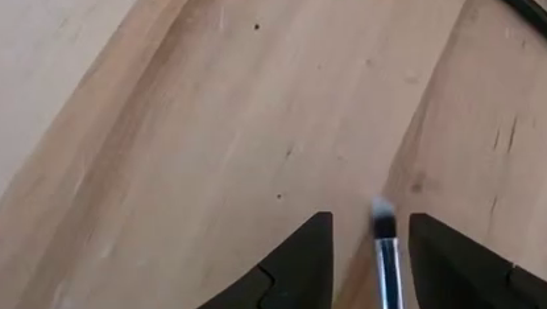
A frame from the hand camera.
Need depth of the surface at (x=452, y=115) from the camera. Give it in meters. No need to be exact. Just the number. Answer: 0.13
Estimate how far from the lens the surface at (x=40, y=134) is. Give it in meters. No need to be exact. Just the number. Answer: 0.13
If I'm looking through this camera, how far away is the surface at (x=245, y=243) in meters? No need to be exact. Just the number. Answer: 0.12
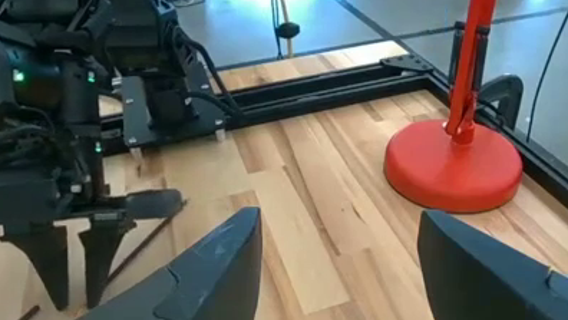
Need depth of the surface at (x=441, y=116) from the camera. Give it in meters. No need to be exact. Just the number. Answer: 0.62
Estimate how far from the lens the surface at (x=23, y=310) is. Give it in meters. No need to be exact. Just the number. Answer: 0.40
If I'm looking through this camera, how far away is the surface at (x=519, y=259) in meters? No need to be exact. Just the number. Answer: 0.08
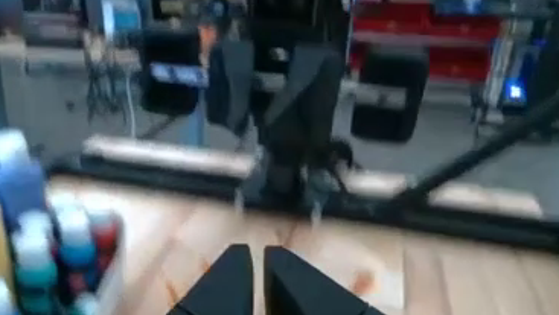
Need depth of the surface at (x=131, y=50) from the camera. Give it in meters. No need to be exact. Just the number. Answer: 2.19
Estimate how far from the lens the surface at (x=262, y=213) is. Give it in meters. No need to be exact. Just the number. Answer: 0.69
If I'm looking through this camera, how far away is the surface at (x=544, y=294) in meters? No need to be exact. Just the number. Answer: 0.57
